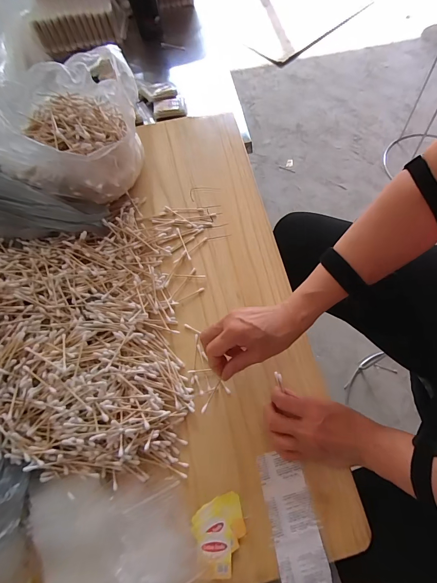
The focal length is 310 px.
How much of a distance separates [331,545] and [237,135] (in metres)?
0.66

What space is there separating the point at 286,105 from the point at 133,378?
1.33m

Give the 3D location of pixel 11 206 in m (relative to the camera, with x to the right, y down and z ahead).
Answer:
(-0.286, -0.119, 0.501)

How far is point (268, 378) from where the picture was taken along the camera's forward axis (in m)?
0.42

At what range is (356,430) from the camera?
336 mm

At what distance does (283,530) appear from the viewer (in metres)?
0.34

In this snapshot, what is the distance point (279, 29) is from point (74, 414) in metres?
1.75

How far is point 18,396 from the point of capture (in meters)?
0.42

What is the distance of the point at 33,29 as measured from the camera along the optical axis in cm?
85.7

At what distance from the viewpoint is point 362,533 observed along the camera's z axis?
326 mm

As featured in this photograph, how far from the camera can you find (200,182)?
580 mm

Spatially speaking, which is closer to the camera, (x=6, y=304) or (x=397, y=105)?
(x=6, y=304)

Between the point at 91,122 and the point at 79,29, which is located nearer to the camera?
the point at 91,122

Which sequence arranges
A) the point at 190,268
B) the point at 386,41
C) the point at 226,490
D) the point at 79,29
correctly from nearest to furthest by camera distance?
the point at 226,490 → the point at 190,268 → the point at 79,29 → the point at 386,41

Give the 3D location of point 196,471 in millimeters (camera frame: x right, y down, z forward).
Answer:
(-23, 225, 388)

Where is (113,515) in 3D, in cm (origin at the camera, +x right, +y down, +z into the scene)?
(-11.3, 25.3, 36.4)

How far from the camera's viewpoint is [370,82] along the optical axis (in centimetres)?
127.6

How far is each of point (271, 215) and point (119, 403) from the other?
833 mm

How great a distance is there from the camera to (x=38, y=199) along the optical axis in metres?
0.50

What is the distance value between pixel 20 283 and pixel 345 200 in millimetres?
1005

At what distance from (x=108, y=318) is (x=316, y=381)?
30.5cm

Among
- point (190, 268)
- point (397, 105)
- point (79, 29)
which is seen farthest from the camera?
point (397, 105)
